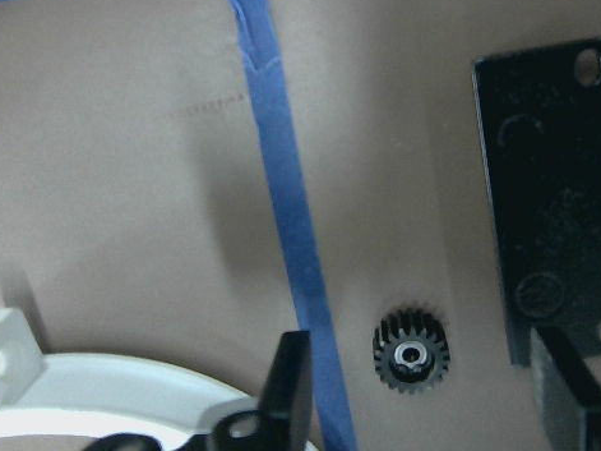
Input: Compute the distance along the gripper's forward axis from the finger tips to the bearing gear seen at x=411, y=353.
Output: Moving straight along its axis, the tool tip reaches the level of the bearing gear seen at x=411, y=353 after 0.4 inches.
